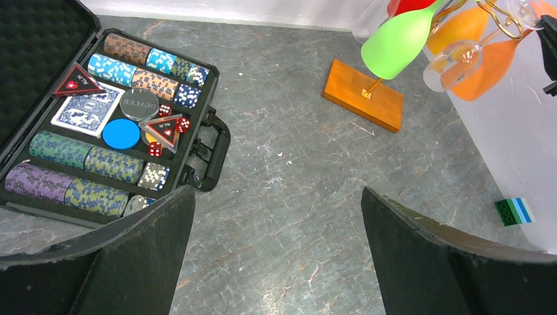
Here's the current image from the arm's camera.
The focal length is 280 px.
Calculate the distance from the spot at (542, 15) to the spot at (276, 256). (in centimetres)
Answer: I get 52.7 cm.
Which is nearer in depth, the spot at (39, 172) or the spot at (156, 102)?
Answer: It looks like the spot at (39, 172) is nearer.
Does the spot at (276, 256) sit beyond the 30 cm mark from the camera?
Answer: yep
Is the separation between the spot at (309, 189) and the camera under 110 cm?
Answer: yep
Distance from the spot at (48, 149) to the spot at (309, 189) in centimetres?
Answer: 41.9 cm or so.
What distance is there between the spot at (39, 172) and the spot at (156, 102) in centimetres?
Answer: Just about 18.3 cm.
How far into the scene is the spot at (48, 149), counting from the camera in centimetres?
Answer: I'd say 37.8 cm.
